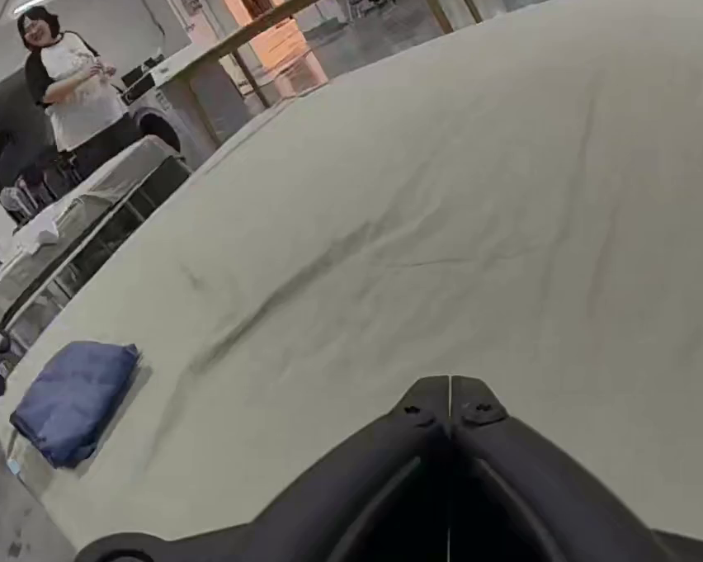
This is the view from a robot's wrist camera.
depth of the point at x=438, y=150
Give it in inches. 21.5in
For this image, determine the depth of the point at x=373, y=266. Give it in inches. 17.3in
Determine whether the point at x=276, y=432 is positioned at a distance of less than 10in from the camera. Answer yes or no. No
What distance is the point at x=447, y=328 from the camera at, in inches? 13.0in
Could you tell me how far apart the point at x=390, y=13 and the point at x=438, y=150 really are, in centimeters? 616.4cm
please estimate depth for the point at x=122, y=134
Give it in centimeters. 281.6cm
